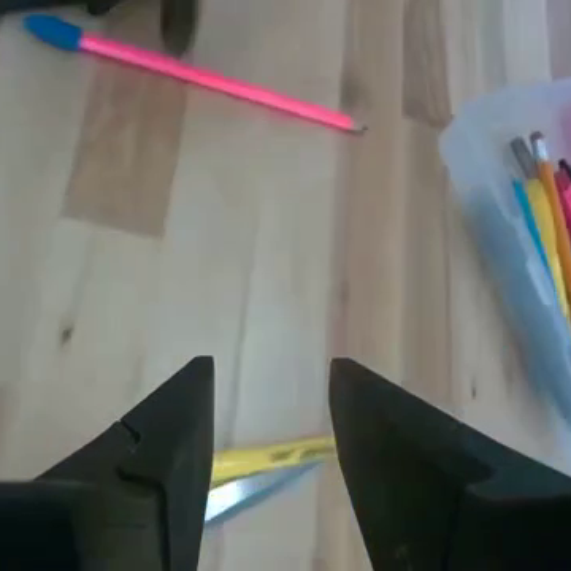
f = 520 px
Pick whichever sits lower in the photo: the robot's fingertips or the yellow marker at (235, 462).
The yellow marker at (235, 462).
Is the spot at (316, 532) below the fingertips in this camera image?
Yes.
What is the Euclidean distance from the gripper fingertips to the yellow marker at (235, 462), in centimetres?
About 12.1 cm.
